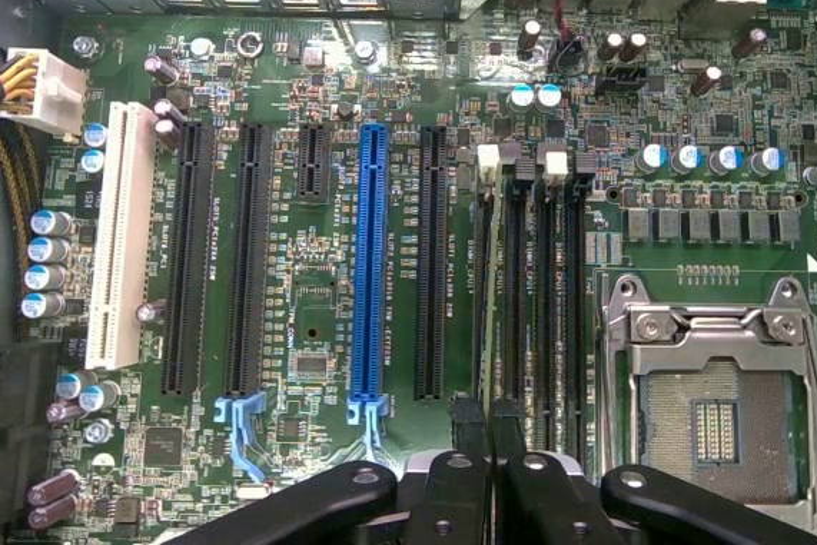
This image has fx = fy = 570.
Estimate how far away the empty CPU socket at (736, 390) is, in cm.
19.0
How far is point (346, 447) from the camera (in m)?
0.184
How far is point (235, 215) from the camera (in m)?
0.193
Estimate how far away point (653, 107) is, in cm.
20.1
